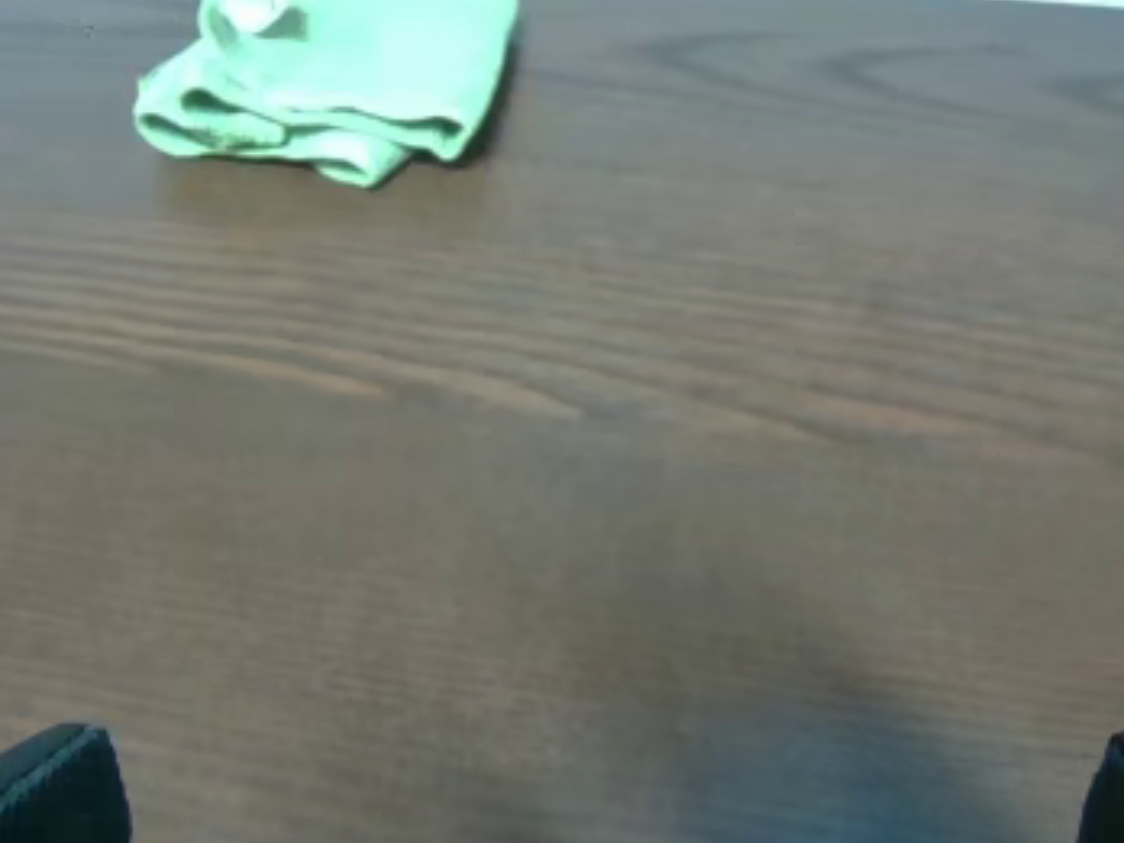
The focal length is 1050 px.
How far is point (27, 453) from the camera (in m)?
0.307
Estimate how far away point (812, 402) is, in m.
0.333
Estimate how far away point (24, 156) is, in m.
0.423
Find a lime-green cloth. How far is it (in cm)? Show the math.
Location: (340, 69)
Edges: (194, 44), (491, 91)
Size in the image = √((491 - 194)² + (91 - 44)²) = 301 px
True size ≈ 11.9 cm
Depth = focal length · true size / size in the image = 1050 · 11.9 / 301 = 41.5 cm
